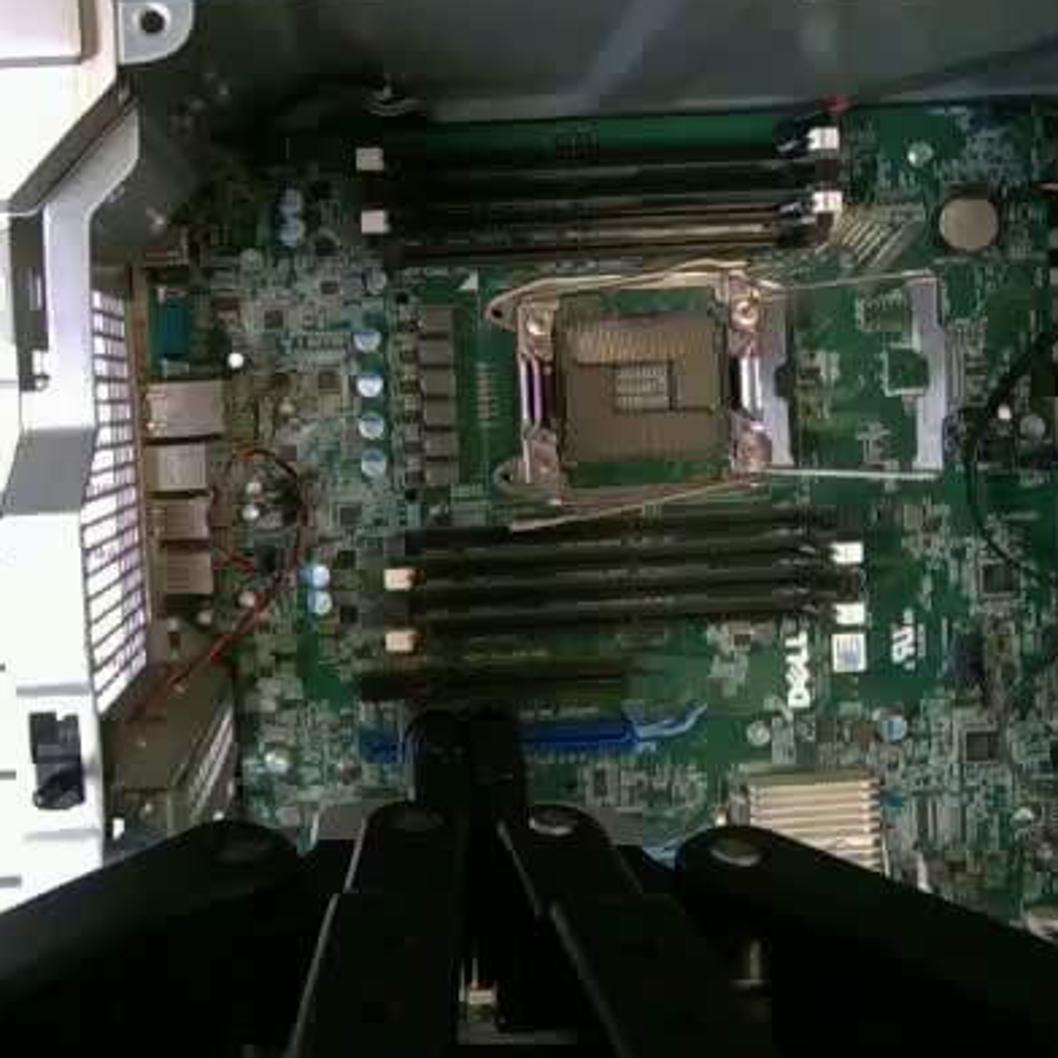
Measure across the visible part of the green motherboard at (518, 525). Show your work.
Real size ≈ 26.3 cm
Opposite edges: (186, 535), (965, 513)
Size in the image = √((965 - 186)² + (535 - 513)²) = 779 px
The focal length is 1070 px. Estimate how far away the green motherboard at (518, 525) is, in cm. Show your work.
Depth = focal length × real size / size in the image = 1070 × 26.3 / 779 = 36.1 cm
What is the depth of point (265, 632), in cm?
36.1
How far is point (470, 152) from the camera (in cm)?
35.4
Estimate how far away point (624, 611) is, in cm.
35.8
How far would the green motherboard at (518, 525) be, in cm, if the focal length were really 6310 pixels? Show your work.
Depth = focal length × real size / size in the image = 6310 × 26.3 / 779 = 213.0 cm
